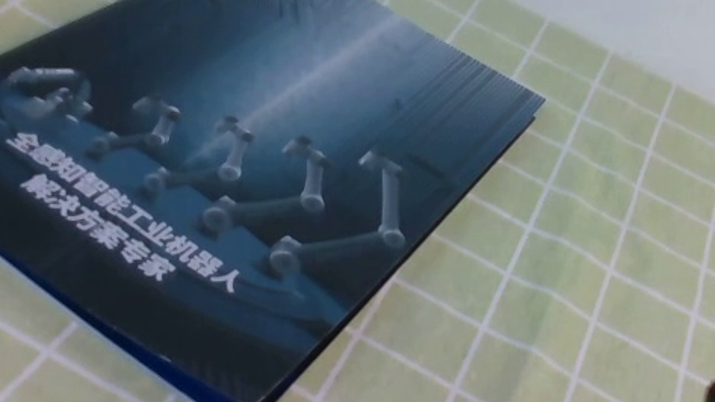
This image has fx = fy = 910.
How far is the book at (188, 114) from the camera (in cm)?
46.7
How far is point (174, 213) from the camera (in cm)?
40.6
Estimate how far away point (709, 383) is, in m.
0.450
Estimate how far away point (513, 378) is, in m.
0.410
